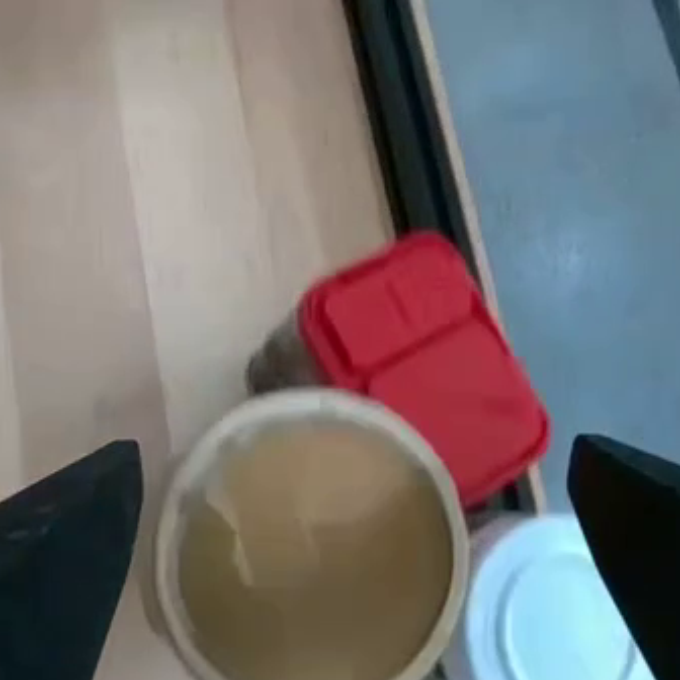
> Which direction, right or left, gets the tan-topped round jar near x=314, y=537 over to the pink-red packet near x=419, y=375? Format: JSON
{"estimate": "right"}
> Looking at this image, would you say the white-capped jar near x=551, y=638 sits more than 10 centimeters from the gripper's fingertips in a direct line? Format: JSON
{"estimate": false}
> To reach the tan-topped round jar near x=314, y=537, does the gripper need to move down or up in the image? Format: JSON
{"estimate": "down"}
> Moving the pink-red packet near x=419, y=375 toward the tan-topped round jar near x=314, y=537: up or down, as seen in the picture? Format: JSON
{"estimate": "down"}
